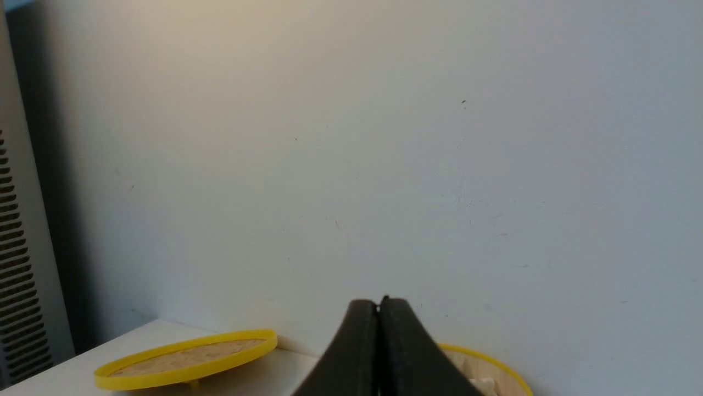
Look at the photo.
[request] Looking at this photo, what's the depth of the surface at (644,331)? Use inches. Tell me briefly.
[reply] Looking through the camera, the surface at (644,331) is about 22.4 inches away.
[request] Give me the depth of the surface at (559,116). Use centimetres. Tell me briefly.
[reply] From where the picture was taken, the surface at (559,116) is about 56.0 centimetres away.
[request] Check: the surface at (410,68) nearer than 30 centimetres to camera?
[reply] No
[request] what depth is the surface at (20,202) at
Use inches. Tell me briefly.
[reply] Seen from the camera, the surface at (20,202) lies at a depth of 40.0 inches.
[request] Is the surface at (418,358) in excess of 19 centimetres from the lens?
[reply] No
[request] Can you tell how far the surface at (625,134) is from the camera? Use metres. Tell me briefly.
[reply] The range from the camera to the surface at (625,134) is 0.532 metres.
